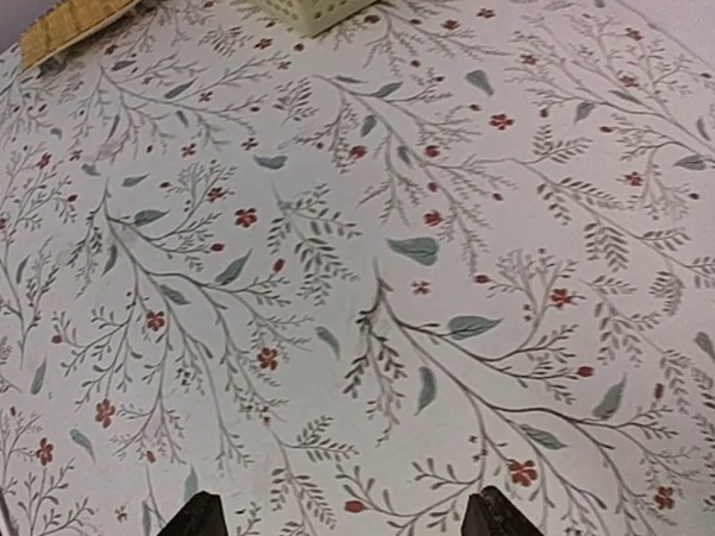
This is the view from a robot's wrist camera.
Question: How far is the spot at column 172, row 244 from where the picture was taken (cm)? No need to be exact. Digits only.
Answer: 33

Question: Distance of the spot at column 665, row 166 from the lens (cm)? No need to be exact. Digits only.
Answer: 30

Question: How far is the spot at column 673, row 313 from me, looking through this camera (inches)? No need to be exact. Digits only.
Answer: 10

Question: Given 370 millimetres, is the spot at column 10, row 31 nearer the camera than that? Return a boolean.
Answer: False

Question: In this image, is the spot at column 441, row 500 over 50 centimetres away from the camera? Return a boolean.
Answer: False

